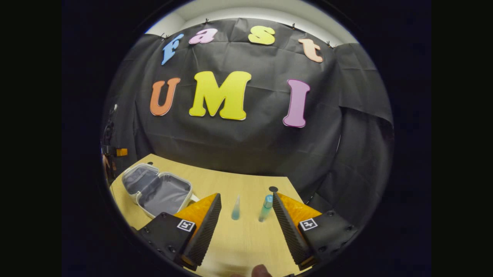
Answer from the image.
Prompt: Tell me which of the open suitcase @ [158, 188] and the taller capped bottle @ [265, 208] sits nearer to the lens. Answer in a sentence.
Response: Checking the open suitcase @ [158, 188] against the taller capped bottle @ [265, 208], the one with less depth is the taller capped bottle.

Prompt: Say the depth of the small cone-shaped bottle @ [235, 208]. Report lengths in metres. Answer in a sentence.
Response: The small cone-shaped bottle @ [235, 208] has a depth from the camera of 0.416 m.

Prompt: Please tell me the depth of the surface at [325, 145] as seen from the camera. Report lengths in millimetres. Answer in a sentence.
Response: The surface at [325, 145] has a depth from the camera of 766 mm.

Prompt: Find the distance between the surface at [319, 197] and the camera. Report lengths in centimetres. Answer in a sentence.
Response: From the viewpoint of this photo, the surface at [319, 197] is 92.4 cm away.

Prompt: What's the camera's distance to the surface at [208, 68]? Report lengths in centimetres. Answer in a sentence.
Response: The surface at [208, 68] has a depth from the camera of 63.6 cm.

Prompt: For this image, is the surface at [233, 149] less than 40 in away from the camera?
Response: yes

